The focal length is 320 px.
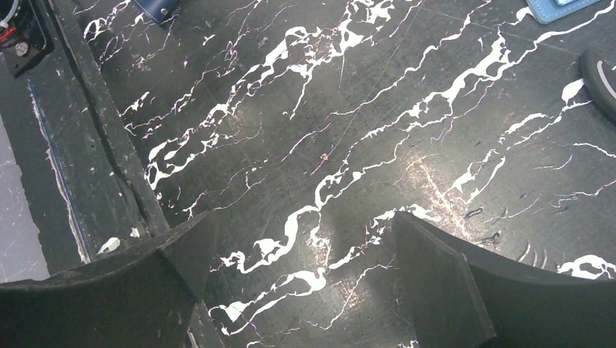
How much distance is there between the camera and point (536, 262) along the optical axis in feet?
0.694

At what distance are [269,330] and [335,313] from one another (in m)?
0.059

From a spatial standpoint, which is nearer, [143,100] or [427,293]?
[427,293]

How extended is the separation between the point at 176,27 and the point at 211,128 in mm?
133

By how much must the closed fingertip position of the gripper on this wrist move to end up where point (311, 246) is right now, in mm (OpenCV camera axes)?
(5, 38, 110)

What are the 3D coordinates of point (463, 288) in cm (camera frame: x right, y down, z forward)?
(4.1, 2.9, 8.2)

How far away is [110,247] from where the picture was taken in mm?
324

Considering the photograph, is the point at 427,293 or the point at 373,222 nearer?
the point at 427,293

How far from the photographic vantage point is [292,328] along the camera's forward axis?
0.253 meters

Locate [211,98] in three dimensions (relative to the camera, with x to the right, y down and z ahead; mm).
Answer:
(-97, -79, 313)

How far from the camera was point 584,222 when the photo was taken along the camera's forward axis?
0.207 m

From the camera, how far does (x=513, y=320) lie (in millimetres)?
62

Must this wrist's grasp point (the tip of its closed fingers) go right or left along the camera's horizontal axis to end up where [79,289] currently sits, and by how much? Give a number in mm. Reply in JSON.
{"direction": "left", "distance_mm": 42}

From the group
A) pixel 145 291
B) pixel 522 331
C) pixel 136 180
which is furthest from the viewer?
pixel 136 180

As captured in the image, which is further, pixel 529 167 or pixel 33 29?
pixel 33 29

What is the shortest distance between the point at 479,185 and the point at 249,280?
19.9 centimetres

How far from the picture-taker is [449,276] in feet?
0.293

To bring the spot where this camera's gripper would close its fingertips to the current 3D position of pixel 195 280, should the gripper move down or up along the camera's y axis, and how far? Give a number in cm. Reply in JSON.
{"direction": "down", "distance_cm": 2.0}

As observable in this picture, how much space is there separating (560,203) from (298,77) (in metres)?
0.225

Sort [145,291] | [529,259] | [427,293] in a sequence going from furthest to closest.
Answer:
1. [529,259]
2. [427,293]
3. [145,291]

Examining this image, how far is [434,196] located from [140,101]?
312 mm

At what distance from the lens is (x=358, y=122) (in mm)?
264

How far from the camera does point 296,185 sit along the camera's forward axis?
0.891 feet

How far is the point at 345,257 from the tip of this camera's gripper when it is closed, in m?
0.114

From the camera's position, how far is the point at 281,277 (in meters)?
0.262

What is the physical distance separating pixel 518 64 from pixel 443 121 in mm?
68

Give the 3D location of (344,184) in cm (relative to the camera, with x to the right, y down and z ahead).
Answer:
(3.0, 0.6, 25.9)
